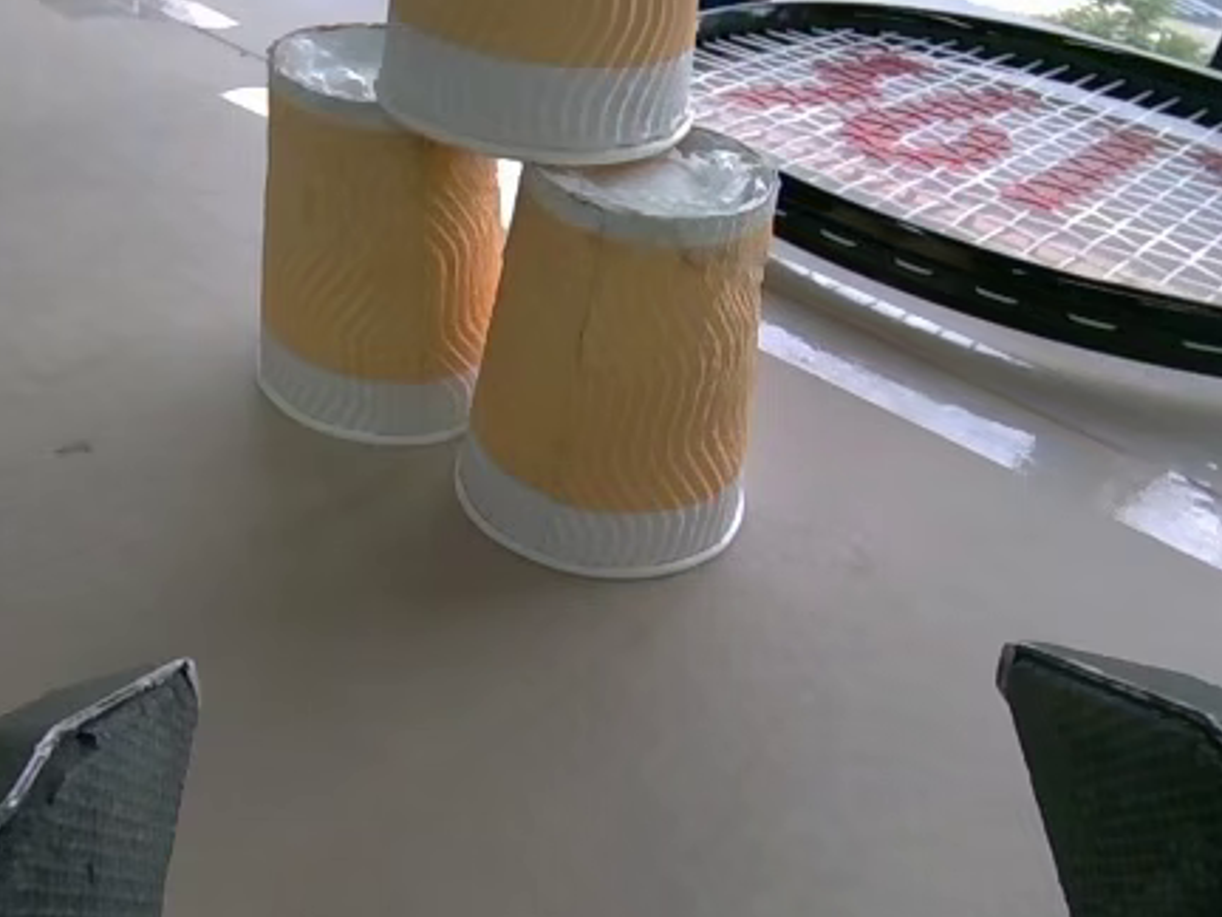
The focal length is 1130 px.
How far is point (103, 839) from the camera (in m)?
0.082
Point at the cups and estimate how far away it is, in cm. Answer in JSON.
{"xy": [601, 355], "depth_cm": 23.3}
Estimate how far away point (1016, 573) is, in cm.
26.1
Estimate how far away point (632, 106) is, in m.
0.221
